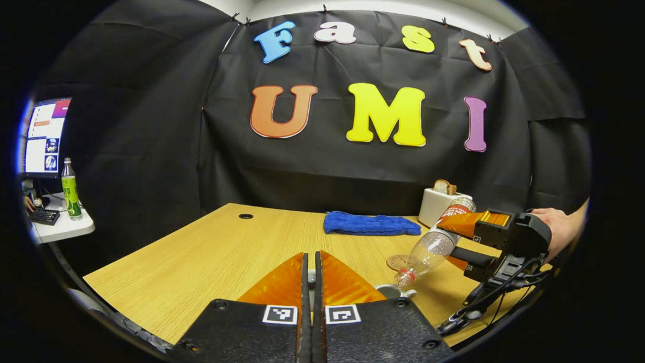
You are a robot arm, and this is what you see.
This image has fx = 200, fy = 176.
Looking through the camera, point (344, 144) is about 747 mm away.
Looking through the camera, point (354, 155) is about 742 mm away.
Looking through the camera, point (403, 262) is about 390 mm away.
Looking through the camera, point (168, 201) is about 620 mm away.
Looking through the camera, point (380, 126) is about 728 mm away.
